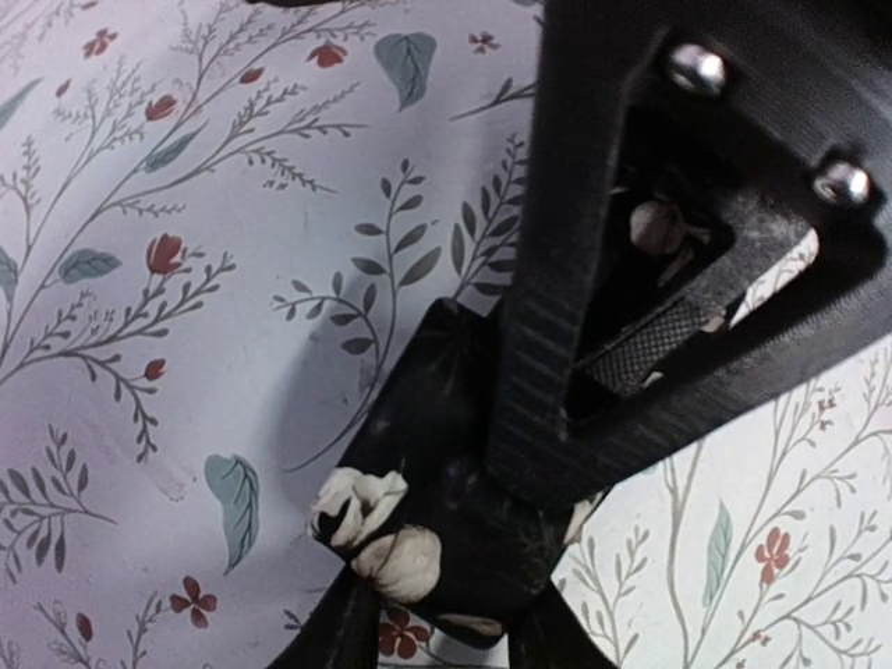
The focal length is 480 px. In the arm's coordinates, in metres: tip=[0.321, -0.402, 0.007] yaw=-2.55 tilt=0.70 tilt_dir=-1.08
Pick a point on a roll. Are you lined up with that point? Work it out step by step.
Roll: at (434, 517)
Going straight down, the gripper lands at: (443, 568)
Offset right in the picture ≈ -0.004 m
Offset up in the picture ≈ 0.014 m
Picture right, in the arm's axes = (cos(yaw), sin(yaw)) = (cos(-2.55), sin(-2.55)) = (-0.830, -0.558)
Picture up, in the arm's axes = (-sin(yaw), cos(yaw)) = (0.558, -0.830)
Move = offset right × picture right + offset up × picture up = -0.004 × (-0.830, -0.558) + 0.014 × (0.558, -0.830) = (0.011, -0.009) m
New position = tip + move = (0.321, -0.402) + (0.011, -0.009) = (0.332, -0.411) m
Distance to move = √(0.011² + (-0.009)²) = 0.014 m
Lined up (within 0.02 m)? 0.014 < 0.02, so yes
